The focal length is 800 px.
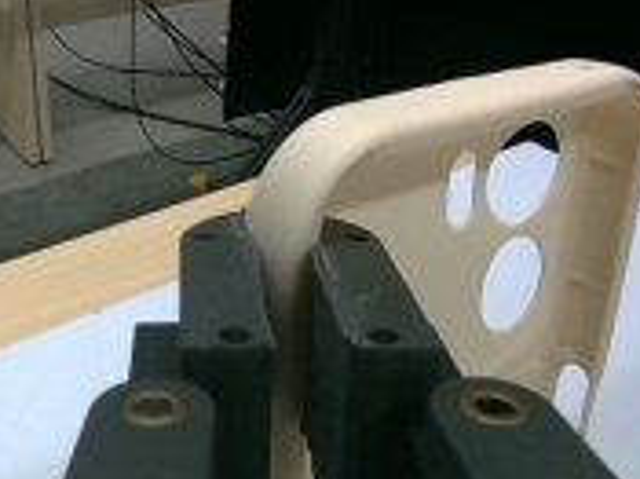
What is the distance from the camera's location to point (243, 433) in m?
0.082

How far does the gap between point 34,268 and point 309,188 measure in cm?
43.8

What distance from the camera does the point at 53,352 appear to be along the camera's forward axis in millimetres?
414

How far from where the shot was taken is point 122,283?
0.500 meters

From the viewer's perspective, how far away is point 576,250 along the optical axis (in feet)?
0.708

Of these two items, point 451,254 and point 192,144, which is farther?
point 192,144

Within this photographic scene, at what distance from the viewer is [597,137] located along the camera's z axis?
20.3 cm

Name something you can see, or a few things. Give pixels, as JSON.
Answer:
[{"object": "case", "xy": [513, 210]}]

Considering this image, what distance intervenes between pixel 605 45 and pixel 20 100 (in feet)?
3.939

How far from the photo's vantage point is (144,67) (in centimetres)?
220.8

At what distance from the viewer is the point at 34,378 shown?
1.304ft

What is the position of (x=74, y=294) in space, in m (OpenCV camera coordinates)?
(-0.155, 0.035, 0.488)

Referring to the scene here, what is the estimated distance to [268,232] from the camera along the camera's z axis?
0.358 feet

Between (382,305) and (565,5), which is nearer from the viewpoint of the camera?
(382,305)

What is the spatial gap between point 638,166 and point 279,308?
129mm

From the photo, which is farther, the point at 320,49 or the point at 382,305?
the point at 320,49

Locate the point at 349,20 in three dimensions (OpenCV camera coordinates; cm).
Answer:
(5.0, -40.3, 147.3)

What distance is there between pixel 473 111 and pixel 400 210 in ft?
0.078
